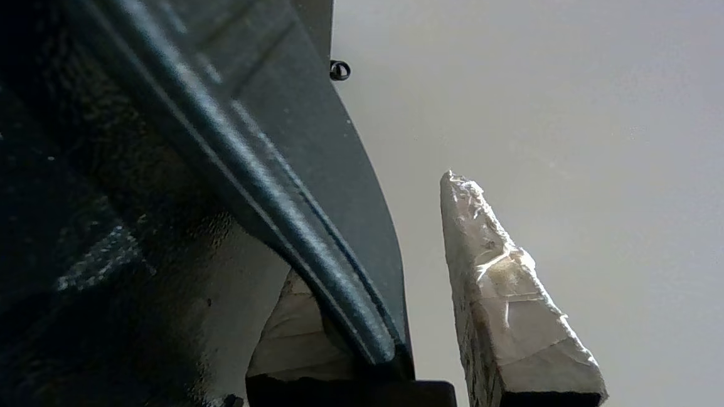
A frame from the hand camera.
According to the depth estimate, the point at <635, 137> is 31.7 cm from the camera.
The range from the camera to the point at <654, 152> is 31.5 cm.
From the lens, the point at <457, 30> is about 34.0 cm away.
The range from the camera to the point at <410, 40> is 34.9 cm.
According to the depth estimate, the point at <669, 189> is 31.5 cm from the camera.
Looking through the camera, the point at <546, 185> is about 33.6 cm away.
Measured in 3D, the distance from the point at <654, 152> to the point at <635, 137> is 1.9 cm.
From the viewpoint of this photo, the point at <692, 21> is 30.0 cm away.
